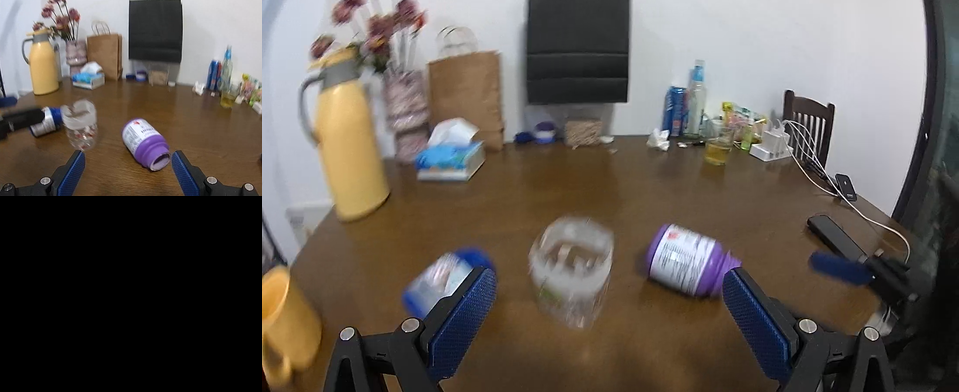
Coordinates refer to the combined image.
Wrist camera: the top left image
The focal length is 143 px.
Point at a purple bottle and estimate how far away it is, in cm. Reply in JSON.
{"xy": [144, 141], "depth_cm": 22.9}
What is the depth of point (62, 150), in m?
0.281
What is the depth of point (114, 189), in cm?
20.5
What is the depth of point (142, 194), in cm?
19.8
